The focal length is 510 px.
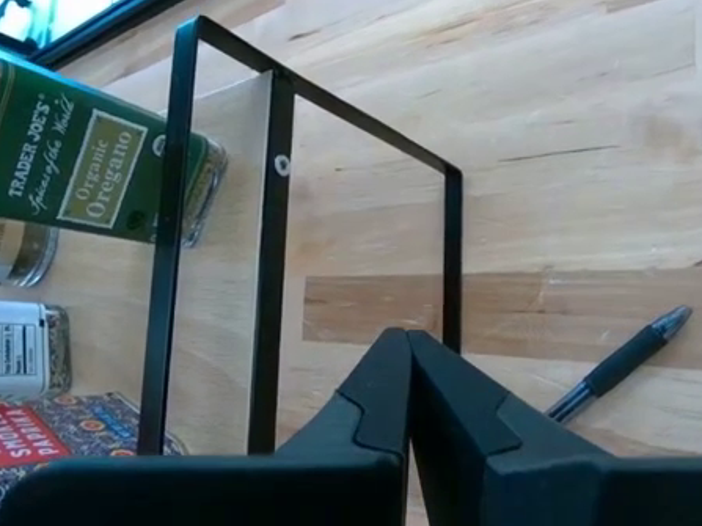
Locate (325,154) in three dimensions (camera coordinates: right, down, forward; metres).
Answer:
(-0.017, -0.076, 0.358)

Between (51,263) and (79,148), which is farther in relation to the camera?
(51,263)

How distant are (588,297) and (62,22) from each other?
27.88 inches

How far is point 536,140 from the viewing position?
0.269m

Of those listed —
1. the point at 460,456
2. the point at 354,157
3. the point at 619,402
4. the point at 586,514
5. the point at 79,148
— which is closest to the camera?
the point at 586,514

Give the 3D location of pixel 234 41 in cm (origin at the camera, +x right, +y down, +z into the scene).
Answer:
(-3.7, -7.1, 16.5)

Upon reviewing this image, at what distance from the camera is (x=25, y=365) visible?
0.221 metres

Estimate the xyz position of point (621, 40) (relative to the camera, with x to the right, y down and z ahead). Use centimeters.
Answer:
(13.4, -11.1, 25.0)

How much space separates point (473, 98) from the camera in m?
0.295

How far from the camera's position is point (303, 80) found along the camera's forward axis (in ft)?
0.619

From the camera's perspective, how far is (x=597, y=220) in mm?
246

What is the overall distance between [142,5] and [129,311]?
0.437 m

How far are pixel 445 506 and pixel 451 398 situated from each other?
0.016 meters

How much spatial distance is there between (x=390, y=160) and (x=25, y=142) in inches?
8.69

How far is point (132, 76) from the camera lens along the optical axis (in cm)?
53.6

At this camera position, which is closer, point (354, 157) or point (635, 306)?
point (635, 306)

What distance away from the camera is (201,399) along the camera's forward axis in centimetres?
17.9

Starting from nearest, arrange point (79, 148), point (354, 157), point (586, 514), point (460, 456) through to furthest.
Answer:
point (586, 514), point (460, 456), point (79, 148), point (354, 157)

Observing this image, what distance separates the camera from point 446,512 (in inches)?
2.94

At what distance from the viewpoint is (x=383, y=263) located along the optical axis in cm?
31.8

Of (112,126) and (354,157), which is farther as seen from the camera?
(354,157)

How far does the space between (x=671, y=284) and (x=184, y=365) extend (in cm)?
20.9

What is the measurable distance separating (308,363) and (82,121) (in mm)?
231
